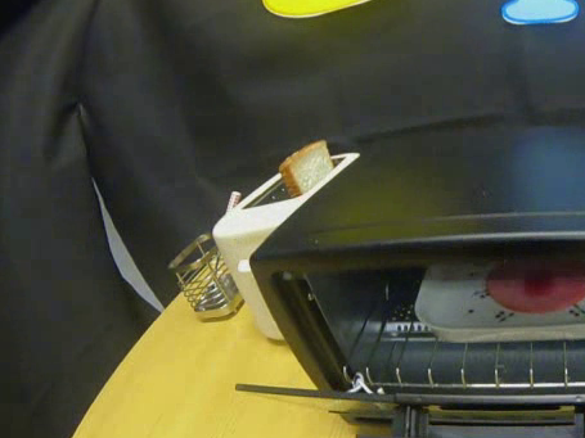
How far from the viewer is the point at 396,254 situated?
0.179m

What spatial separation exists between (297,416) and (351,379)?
10.1 cm

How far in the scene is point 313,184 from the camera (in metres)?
0.480

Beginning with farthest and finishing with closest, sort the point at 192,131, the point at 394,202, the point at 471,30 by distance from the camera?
the point at 192,131, the point at 471,30, the point at 394,202

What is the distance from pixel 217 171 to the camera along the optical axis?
33.37 inches

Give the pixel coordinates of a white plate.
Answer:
(453, 312)

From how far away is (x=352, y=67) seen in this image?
669mm

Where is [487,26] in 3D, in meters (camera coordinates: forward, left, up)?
(0.553, -0.240, 0.360)

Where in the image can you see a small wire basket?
(206, 276)

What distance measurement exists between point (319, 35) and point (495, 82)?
314 millimetres

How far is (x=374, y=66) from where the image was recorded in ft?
2.141

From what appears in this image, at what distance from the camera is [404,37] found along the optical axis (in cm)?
61.8

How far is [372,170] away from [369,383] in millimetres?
173

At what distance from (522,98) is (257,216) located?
441 mm

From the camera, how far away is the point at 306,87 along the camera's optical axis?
2.345ft

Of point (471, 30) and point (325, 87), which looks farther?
point (325, 87)

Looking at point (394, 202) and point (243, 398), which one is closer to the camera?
point (394, 202)

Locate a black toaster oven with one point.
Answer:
(556, 235)

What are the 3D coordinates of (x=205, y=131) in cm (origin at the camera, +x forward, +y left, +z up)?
(83.3, 19.5, 20.3)

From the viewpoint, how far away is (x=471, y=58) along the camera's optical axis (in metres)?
0.579
